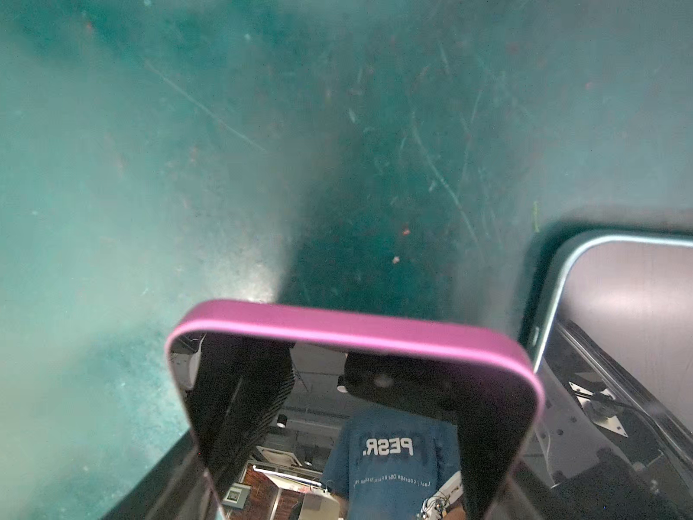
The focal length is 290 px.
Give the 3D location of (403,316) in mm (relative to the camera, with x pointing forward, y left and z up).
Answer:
(108, -21, -19)

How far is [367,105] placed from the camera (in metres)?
0.088

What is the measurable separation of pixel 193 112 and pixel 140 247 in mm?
52

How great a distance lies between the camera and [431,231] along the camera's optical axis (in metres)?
0.098

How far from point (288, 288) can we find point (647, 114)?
12.0cm

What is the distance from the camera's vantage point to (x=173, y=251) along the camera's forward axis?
0.108m

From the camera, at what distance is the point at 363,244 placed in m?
0.101

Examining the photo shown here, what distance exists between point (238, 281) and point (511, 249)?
0.316 feet

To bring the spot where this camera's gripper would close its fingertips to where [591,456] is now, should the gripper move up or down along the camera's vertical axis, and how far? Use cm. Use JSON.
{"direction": "down", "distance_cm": 2.0}

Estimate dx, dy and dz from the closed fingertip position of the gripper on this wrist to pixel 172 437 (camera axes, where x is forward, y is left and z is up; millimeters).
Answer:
(41, 78, -29)

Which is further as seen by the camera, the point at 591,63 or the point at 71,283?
the point at 71,283

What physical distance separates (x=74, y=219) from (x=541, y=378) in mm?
177

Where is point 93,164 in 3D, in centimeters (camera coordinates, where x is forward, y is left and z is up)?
(10.1, 9.0, 3.2)

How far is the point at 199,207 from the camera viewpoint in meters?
0.102

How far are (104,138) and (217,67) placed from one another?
0.155 ft

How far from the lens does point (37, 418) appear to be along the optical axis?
141mm

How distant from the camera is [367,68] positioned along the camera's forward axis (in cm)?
8.5

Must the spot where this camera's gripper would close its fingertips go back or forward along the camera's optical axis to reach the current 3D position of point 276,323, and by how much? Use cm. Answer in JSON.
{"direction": "back", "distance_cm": 4.3}

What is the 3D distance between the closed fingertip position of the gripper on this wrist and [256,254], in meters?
0.059

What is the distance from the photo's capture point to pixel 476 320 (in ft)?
0.349

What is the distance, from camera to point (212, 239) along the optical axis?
0.105m

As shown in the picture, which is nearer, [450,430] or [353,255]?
[450,430]

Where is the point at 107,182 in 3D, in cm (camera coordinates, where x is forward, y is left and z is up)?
(10.2, 8.6, 2.6)

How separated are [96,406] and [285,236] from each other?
4.84 inches

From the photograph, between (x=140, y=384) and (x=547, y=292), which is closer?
(x=547, y=292)
